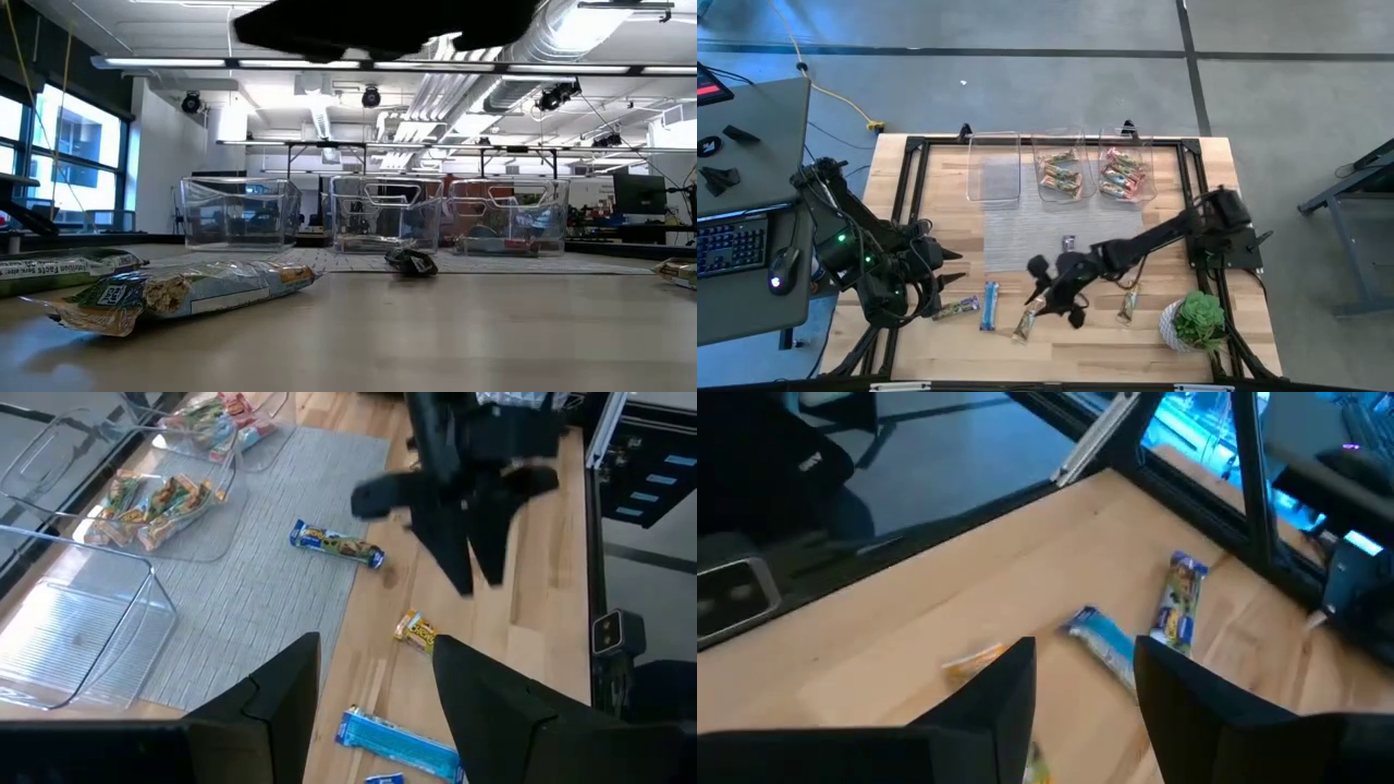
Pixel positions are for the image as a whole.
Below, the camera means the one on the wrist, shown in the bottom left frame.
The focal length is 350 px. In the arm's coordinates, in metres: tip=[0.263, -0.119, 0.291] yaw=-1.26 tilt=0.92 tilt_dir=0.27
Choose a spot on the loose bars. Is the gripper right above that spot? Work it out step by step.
Loose bars: pixel (394, 743)
Where the gripper would land: (346, 767)
Offset right in the picture ≈ 0.048 m
Offset up in the picture ≈ 0.020 m
Picture right, in the arm's axes = (cos(yaw), sin(yaw)) = (cos(-1.26), sin(-1.26)) = (0.306, -0.952)
Picture up, in the arm's axes = (-sin(yaw), cos(yaw)) = (0.952, 0.306)
Move = offset right × picture right + offset up × picture up = 0.048 × (0.306, -0.952) + 0.020 × (0.952, 0.306) = (0.034, -0.040) m
Target = tip + move = (0.263, -0.119) + (0.034, -0.040) = (0.297, -0.159) m
Distance to move = √(0.034² + (-0.040)²) = 0.052 m
Lined up (within 0.02 m)? 0.052 ≥ 0.02, so no
